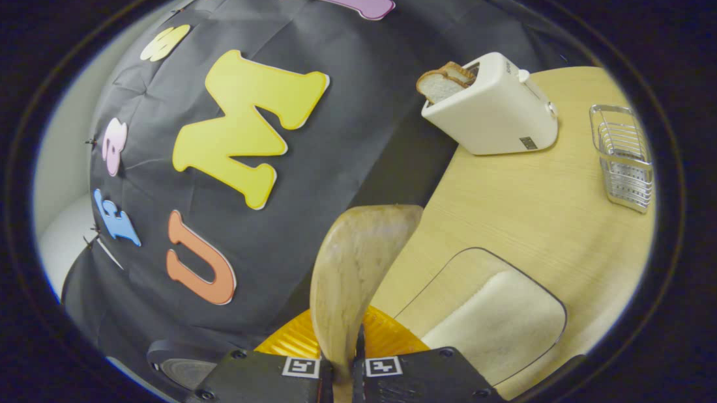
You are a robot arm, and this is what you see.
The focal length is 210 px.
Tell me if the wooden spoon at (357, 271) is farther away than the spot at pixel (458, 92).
no
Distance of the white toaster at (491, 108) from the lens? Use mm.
around 250 millimeters
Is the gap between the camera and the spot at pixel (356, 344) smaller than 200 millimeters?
yes
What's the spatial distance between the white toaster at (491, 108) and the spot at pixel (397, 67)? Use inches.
around 9.1 inches
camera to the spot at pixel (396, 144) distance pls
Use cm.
around 43.2 centimeters
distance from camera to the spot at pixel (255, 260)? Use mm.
around 481 millimeters
